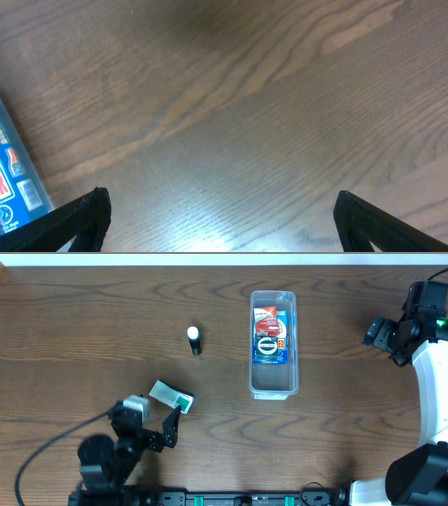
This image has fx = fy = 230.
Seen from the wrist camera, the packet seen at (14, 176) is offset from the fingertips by 23.3 cm left.
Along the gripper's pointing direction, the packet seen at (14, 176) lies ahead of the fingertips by 13.2 cm.
